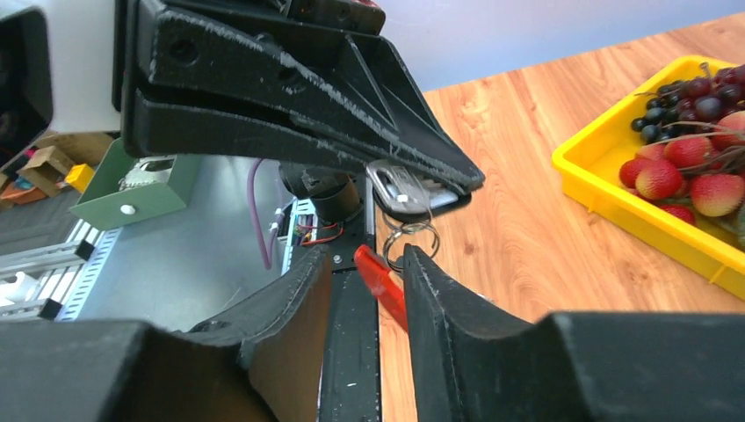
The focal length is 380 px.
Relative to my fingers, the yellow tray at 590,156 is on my right.
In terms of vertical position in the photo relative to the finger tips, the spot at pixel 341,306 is further down.
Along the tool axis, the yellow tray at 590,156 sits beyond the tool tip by 26.3 cm.
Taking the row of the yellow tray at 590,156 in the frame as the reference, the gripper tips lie below it.
